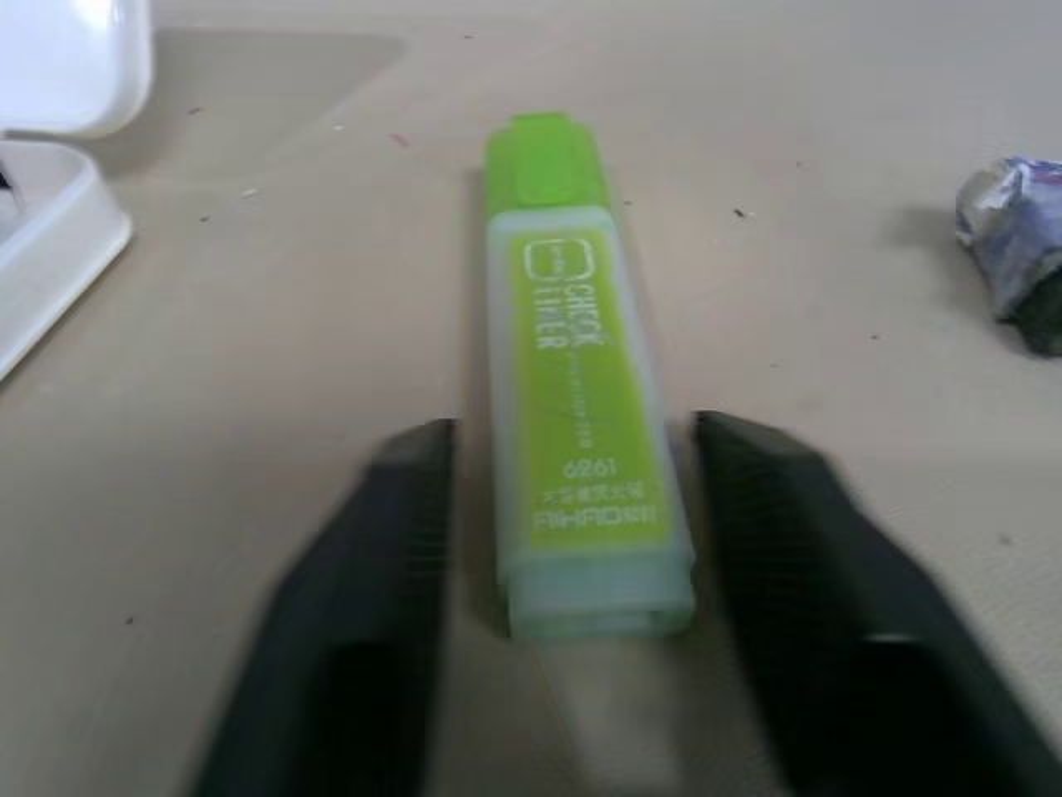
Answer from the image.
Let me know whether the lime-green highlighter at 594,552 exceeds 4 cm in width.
no
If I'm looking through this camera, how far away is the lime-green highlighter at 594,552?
Looking through the camera, the lime-green highlighter at 594,552 is about 0.082 m away.
